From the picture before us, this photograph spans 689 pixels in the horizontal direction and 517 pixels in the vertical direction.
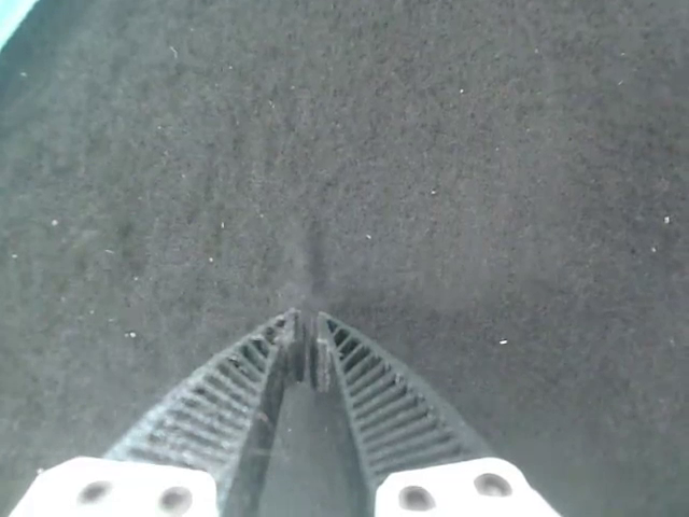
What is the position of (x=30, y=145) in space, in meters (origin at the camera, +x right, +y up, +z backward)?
(-0.094, 0.033, -0.149)

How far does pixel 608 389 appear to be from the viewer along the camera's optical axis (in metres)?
0.140

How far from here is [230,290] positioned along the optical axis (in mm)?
141

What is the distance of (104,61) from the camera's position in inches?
6.04

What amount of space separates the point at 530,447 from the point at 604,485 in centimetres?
2.3

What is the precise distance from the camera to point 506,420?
5.43 inches

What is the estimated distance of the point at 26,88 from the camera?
0.150 meters

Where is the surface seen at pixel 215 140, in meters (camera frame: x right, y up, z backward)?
(-0.037, 0.034, -0.147)

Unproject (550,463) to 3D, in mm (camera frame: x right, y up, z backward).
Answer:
(59, -58, -136)

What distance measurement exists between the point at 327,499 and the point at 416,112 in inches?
4.68

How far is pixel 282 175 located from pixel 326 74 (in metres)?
0.035

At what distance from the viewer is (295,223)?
0.144 metres

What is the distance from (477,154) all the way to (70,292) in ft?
0.419

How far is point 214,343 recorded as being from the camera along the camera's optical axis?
139 millimetres

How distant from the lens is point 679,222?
0.488ft

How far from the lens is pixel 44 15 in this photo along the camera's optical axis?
0.149 m

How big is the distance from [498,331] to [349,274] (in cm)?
4.6
